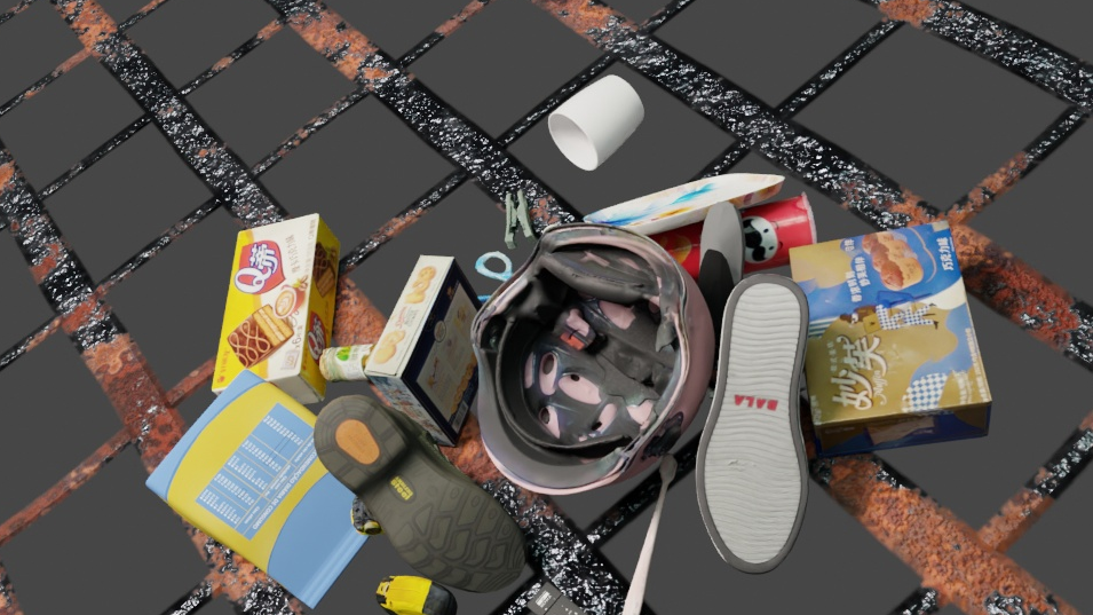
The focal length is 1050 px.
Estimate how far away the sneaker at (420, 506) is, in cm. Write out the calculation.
Opposite edges: (323, 408), (509, 585)
Physical size parallel to the image plane: about 24.5 cm
Size in the image = sqrt((509 - 323)^2 + (585 - 408)^2) = 257 px
Distance = focal length * physical size / size in the image = 1050 * 24.5 / 257 = 100.1 cm
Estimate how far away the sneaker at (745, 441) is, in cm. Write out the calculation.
Opposite edges: (754, 275), (754, 573)
Physical size parallel to the image plane: about 27.1 cm
Size in the image = 573 - 275 = 298 px
Distance = focal length * physical size / size in the image = 1050 * 27.1 / 298 = 95.5 cm
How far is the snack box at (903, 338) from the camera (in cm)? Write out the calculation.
Opposite edges: (871, 232), (907, 446)
Physical size parallel to the image plane: about 20.4 cm
Size in the image = sqrt((907 - 871)^2 + (446 - 232)^2) = 217 px
Distance = focal length * physical size / size in the image = 1050 * 20.4 / 217 = 98.7 cm
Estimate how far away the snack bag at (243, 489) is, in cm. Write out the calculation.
Opposite edges: (193, 424), (358, 551)
Physical size parallel to the image plane: about 21.2 cm
Size in the image = sqrt((358 - 193)^2 + (551 - 424)^2) = 208 px
Distance = focal length * physical size / size in the image = 1050 * 21.2 / 208 = 107.0 cm
